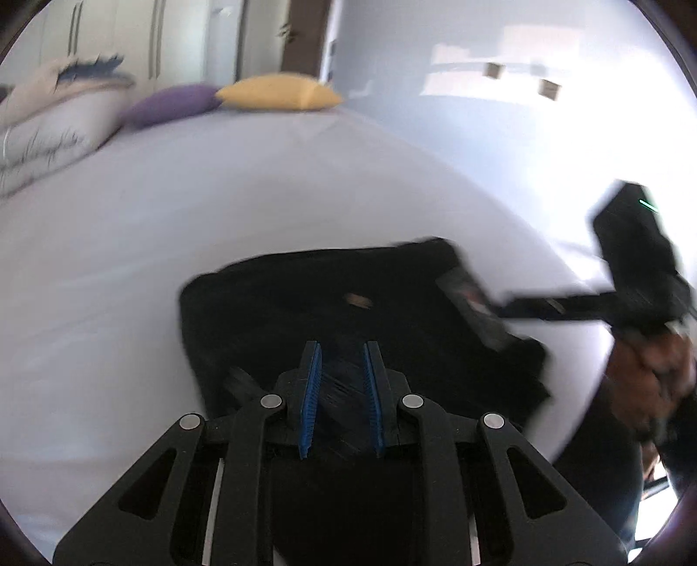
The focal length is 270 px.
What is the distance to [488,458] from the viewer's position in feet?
0.18

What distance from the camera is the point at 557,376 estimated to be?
0.817 ft

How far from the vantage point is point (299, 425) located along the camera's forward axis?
0.237ft

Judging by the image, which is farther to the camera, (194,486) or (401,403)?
(401,403)

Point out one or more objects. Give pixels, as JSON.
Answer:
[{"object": "bed sheet", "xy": [218, 196]}]

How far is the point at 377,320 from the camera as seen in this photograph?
23.1 cm

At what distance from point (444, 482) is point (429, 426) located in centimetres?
2.0

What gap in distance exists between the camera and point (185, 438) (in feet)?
0.19

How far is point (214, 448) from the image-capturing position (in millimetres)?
63

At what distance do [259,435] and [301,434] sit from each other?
0.042ft

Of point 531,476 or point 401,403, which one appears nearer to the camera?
point 531,476

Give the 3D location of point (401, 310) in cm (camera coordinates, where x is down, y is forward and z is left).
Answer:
(2.3, 23.9, -5.3)

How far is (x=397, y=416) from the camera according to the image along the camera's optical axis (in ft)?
0.25

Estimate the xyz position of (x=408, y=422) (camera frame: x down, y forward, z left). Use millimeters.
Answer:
(42, 73, -20)

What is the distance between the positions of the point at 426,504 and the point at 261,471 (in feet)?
0.13

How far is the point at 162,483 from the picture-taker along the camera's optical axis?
0.05m

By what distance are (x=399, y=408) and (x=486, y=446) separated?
0.03 metres
